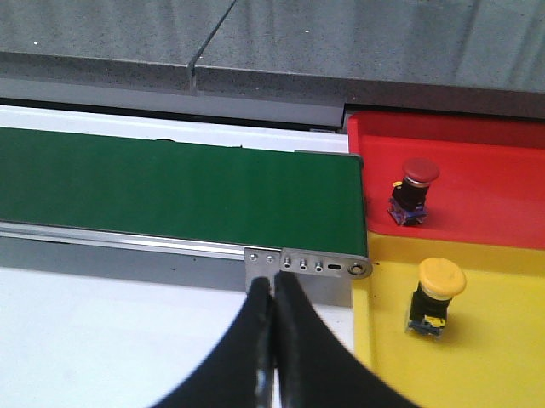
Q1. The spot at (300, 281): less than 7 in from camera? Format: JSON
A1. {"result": false}

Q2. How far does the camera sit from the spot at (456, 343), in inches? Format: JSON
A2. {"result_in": 14.9}

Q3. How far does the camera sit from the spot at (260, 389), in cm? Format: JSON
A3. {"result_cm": 6.5}

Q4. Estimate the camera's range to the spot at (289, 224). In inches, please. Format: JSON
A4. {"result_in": 15.6}

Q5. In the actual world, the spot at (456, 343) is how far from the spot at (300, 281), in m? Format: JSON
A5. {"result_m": 0.153}

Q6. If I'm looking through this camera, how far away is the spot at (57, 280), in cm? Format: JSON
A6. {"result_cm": 42.9}

